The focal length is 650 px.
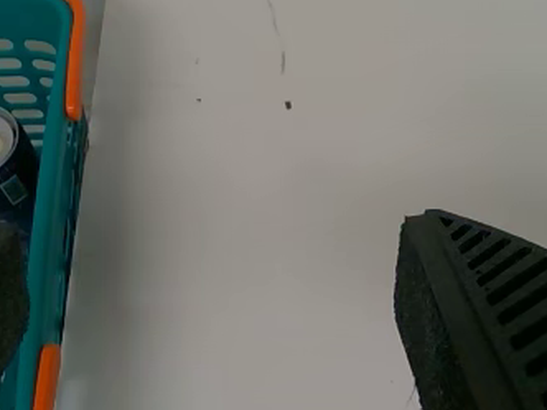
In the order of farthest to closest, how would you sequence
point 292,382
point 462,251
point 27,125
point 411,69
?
point 27,125, point 411,69, point 292,382, point 462,251

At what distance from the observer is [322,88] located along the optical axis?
0.42 metres

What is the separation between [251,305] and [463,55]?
8.92 inches

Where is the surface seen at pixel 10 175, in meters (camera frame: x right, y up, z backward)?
(-0.160, 0.018, -0.386)

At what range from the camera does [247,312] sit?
35.5 cm

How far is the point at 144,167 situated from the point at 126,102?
5.1cm

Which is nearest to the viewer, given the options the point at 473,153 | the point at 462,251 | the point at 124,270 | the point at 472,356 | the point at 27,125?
the point at 472,356

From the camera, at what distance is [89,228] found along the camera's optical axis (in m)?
0.38

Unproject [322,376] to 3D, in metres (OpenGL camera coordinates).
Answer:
(0.025, -0.089, -0.340)

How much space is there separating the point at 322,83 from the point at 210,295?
0.530 ft

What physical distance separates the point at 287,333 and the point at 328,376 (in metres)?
0.03

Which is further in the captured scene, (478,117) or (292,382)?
(478,117)

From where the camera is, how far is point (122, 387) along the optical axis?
0.34 metres

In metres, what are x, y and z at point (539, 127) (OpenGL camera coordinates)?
(0.169, 0.049, -0.411)

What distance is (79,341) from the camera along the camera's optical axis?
0.35m

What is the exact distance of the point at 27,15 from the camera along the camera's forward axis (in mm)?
415

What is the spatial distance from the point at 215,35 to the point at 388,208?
17.2 centimetres

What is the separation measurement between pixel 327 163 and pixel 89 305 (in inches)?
6.40

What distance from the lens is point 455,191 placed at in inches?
15.33

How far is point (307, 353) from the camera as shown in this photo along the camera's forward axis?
1.133 feet

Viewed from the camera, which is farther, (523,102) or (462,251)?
(523,102)

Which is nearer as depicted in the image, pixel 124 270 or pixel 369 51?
pixel 124 270

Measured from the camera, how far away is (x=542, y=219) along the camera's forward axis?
0.38 meters
